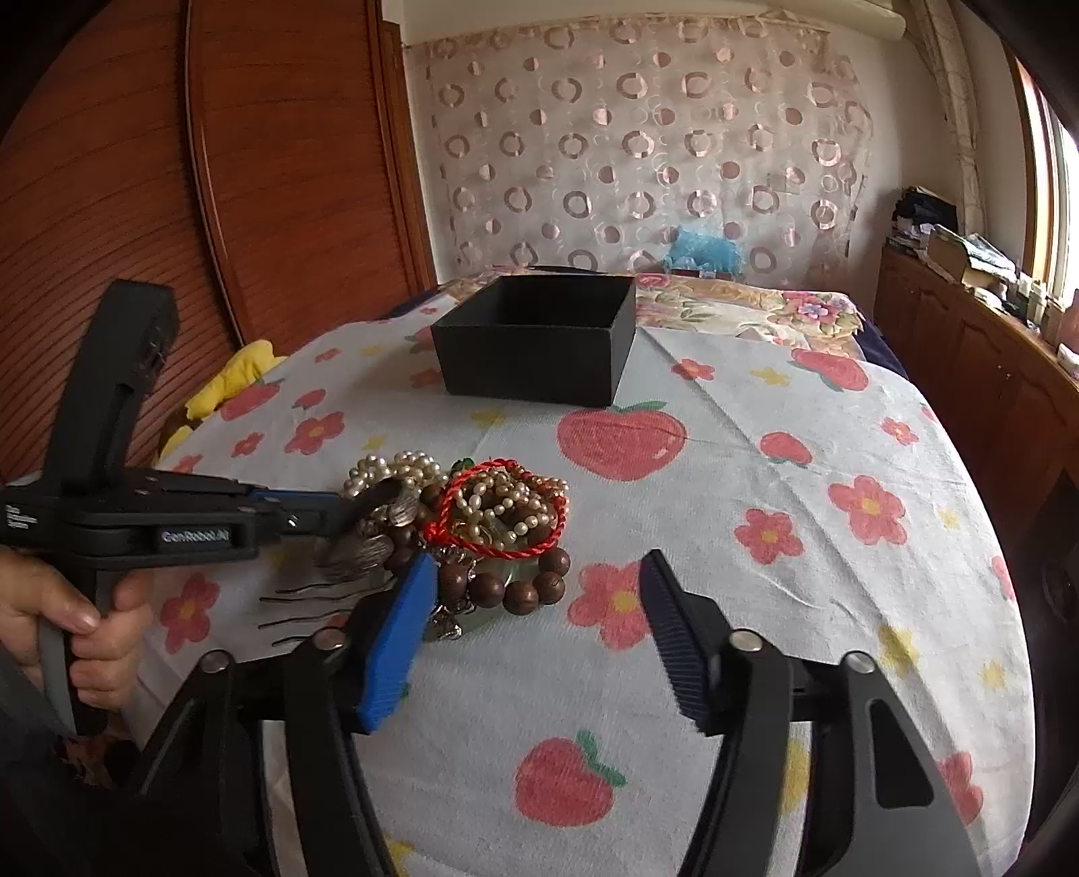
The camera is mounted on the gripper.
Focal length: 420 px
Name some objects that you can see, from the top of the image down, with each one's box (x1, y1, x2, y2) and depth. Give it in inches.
- blue plastic bag: [663, 227, 742, 276]; 67.3 in
- floral bedding: [440, 267, 865, 360]; 38.9 in
- black open box: [432, 274, 635, 407]; 9.8 in
- floral bedding: [128, 295, 1034, 877]; 7.5 in
- yellow cloth: [185, 339, 287, 421]; 22.1 in
- pearl necklace: [342, 451, 449, 499]; 8.7 in
- red braided cord bracelet: [424, 458, 568, 561]; 6.7 in

